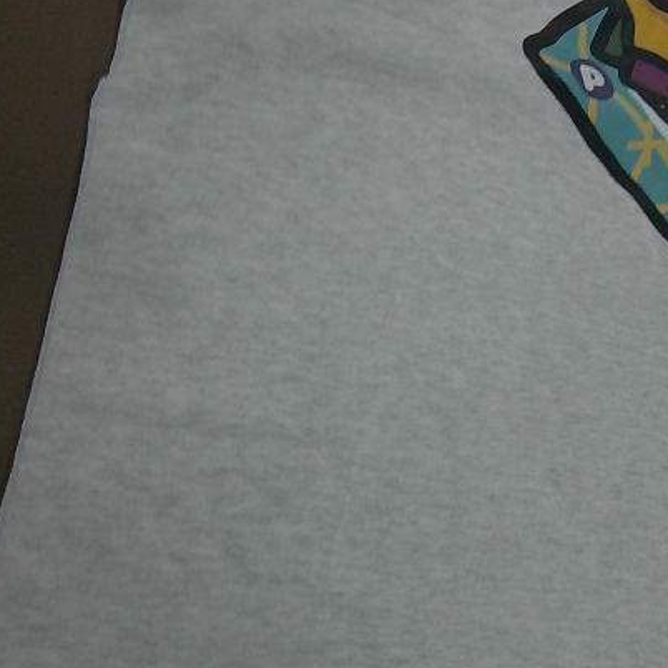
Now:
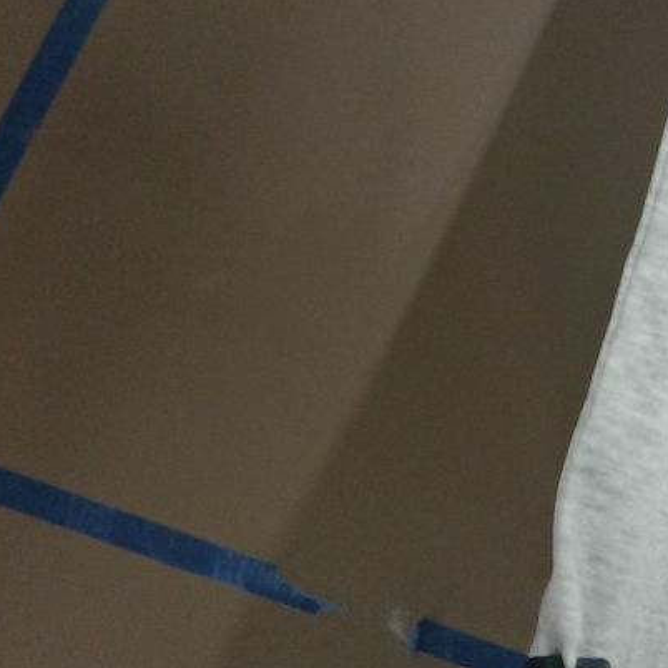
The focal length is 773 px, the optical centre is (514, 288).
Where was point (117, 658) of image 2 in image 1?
out of view
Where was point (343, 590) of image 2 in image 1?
out of view
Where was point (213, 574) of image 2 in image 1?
out of view
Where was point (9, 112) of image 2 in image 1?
out of view
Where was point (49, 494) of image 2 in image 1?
out of view
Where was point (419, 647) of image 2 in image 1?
out of view
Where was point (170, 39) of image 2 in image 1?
out of view
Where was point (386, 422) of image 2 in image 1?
out of view
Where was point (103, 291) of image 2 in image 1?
out of view
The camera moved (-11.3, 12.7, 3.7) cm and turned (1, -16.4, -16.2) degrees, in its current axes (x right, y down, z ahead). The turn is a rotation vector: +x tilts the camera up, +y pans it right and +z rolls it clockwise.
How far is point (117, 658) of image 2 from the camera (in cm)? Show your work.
Match in image 1: out of view, so can't triangulate
Depth by eye ≈ 22.4 cm
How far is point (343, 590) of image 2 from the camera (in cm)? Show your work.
Match in image 1: out of view, so can't triangulate
Depth by eye ≈ 23.7 cm
